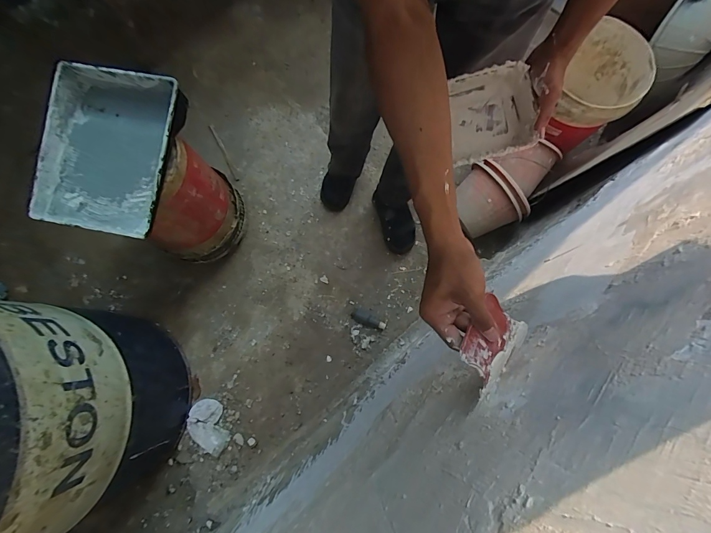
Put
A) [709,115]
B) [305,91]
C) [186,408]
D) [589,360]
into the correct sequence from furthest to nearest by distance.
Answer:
[305,91] → [186,408] → [709,115] → [589,360]

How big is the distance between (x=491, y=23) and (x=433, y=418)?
586 millimetres

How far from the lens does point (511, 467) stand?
0.871 feet

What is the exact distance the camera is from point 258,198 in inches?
51.98

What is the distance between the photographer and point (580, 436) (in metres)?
0.239

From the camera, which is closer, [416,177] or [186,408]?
[416,177]

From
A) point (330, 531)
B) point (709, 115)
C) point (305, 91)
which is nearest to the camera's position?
point (330, 531)

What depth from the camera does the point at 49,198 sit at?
0.811 m

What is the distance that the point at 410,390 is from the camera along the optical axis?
638 millimetres

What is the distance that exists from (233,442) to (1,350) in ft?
2.373

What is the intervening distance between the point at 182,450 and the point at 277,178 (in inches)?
39.85

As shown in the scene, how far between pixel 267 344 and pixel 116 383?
466 mm

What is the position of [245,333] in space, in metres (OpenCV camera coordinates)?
(-0.389, 0.237, 1.223)

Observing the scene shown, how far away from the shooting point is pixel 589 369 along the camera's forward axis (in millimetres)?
295

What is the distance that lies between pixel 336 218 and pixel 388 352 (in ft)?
1.753

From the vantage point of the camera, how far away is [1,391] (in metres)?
0.563

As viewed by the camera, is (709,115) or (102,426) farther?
(102,426)

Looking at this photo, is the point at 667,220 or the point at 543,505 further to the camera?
the point at 667,220

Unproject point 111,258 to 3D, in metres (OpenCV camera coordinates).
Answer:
(-0.917, -0.032, 1.299)

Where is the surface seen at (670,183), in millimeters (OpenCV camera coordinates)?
(477, -126, 524)

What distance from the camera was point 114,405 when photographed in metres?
0.805

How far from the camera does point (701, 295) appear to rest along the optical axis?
266 mm

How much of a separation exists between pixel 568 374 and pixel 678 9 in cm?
136.6
